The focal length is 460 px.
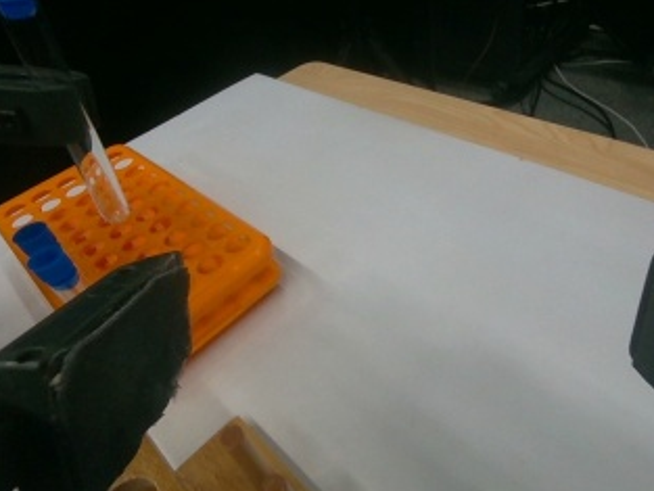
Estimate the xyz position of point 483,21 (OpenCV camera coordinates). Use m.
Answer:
(0.492, -0.703, 1.381)

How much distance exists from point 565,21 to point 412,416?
1.906 metres

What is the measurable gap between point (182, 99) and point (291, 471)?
3.485ft

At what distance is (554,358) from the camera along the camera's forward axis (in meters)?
0.252

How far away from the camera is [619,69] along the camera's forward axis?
1647 millimetres

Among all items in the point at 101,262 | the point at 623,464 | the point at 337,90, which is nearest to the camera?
the point at 623,464

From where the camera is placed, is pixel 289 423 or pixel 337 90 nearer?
pixel 289 423

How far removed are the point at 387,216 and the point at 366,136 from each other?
128 millimetres

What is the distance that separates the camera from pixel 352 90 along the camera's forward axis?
0.582 m

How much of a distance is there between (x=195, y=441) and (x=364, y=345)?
0.112m

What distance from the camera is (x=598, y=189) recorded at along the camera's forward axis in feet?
1.120

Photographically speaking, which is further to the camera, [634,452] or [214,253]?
[214,253]

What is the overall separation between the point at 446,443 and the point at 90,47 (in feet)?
3.287

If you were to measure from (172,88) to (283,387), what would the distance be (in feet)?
3.269

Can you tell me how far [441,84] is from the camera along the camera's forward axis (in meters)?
1.606

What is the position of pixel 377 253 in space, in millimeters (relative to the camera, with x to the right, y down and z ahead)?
(38, 6, 342)

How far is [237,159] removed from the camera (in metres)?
0.479

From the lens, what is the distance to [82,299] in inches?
2.77

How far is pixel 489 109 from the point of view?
19.30 inches

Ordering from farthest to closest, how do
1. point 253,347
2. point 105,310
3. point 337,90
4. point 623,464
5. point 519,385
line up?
point 337,90 → point 253,347 → point 519,385 → point 623,464 → point 105,310

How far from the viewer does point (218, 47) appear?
1178mm

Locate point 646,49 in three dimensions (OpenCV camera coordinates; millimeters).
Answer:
(1011, -623, 1348)

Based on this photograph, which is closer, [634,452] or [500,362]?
[634,452]
